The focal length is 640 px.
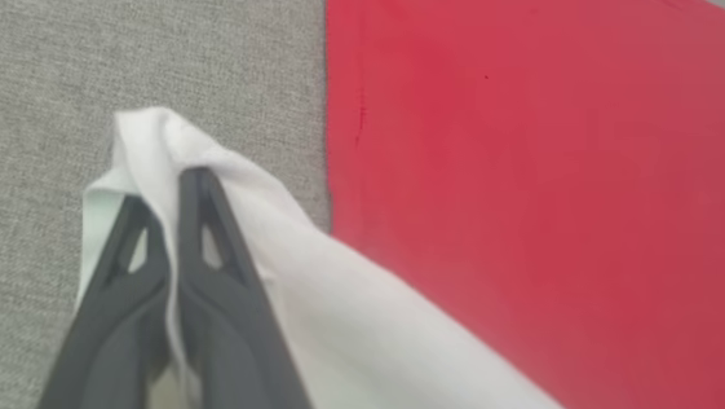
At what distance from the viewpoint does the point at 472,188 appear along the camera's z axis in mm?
217

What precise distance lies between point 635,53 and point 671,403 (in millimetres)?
166

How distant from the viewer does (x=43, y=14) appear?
18.6 cm

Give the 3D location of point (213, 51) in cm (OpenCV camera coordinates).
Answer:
(-4.9, -5.2, 20.7)

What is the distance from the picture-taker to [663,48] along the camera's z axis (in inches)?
12.62

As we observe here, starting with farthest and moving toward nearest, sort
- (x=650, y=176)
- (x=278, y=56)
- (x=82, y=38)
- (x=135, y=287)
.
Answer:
(x=650, y=176)
(x=278, y=56)
(x=82, y=38)
(x=135, y=287)

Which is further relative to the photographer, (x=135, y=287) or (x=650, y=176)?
(x=650, y=176)

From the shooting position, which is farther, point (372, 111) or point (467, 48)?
point (467, 48)

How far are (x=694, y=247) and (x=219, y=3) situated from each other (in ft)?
0.59

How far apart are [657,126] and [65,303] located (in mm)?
233

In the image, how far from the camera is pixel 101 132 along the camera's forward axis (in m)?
0.17

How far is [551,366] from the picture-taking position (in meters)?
0.19

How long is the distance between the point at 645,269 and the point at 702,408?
42 millimetres

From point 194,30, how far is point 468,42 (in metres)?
0.11

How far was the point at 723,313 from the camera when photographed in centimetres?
22.8

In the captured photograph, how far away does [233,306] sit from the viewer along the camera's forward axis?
0.08 m

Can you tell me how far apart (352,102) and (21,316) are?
0.12 meters

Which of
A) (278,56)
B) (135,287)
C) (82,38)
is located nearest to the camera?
(135,287)

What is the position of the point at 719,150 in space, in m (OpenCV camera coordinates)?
(0.135, -0.022, 0.281)

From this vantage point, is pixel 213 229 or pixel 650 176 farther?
pixel 650 176

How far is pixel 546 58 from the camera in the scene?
0.28 metres

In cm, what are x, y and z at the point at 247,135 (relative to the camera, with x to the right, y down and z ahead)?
(-3.5, -2.1, 19.2)

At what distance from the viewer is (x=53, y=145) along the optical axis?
16.1cm
